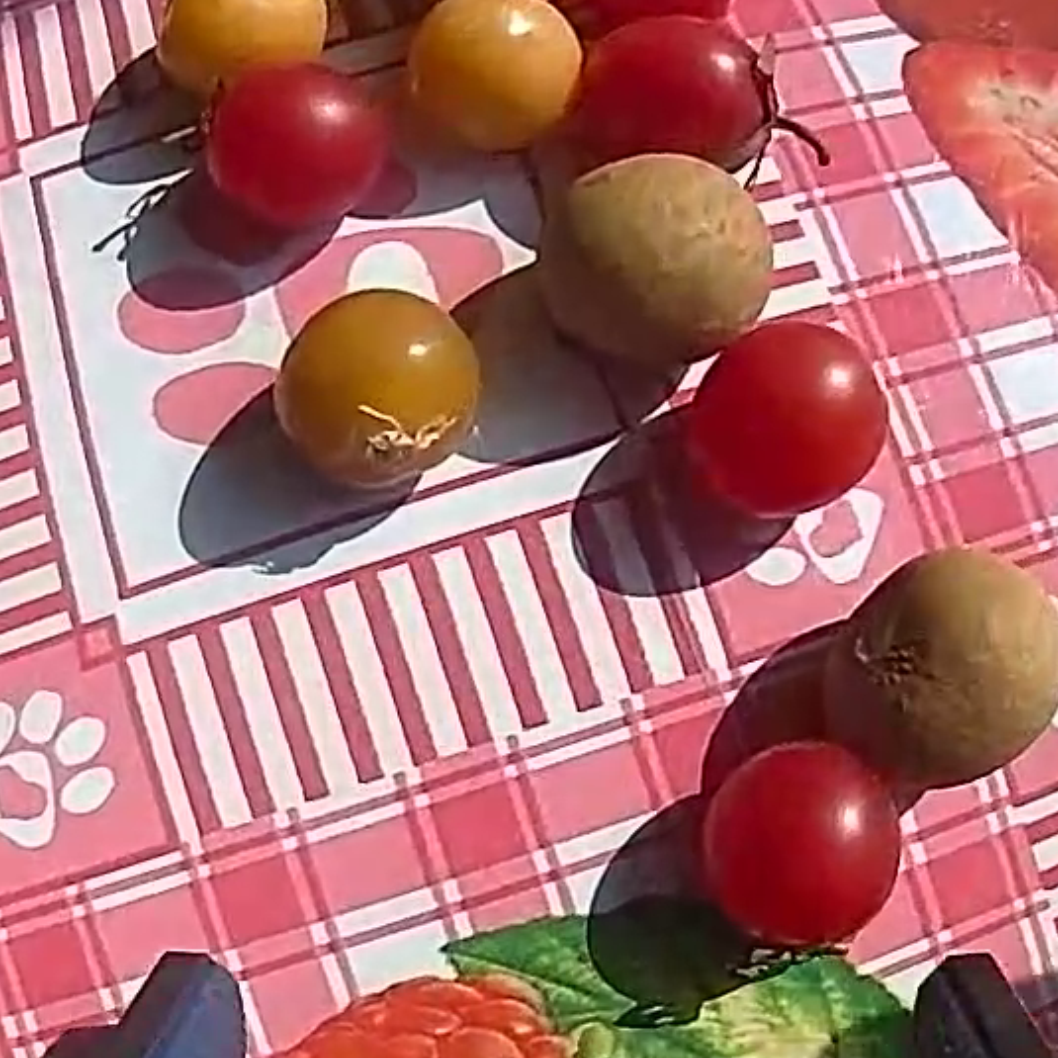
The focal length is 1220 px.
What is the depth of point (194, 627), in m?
0.143
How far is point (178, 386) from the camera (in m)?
0.147
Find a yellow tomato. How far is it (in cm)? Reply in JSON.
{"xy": [242, 4], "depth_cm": 13.4}
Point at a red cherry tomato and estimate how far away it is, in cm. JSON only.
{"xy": [801, 843], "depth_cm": 12.7}
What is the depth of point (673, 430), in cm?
15.1
